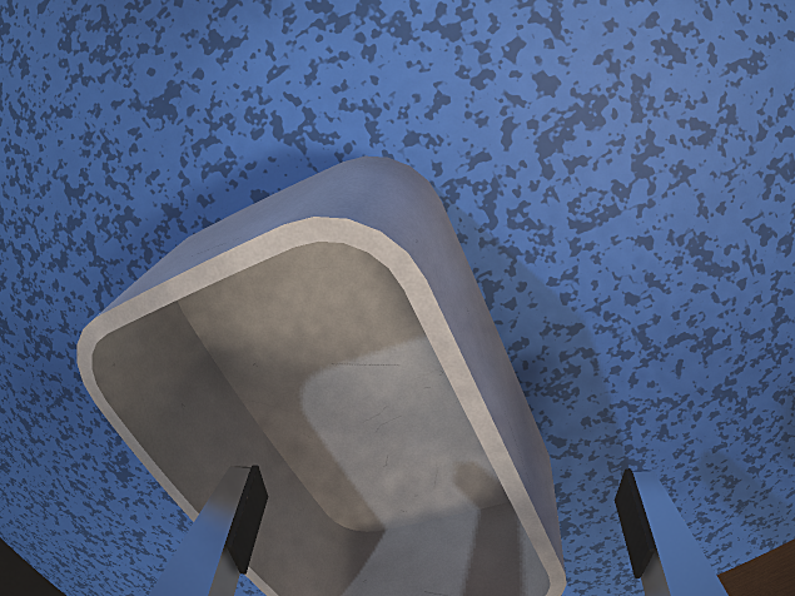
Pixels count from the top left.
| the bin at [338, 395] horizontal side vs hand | left |
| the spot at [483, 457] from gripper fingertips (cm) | 8.1 |
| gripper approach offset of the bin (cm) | 6.4 |
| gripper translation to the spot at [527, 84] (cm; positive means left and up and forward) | [-2.4, +8.8, +7.0] |
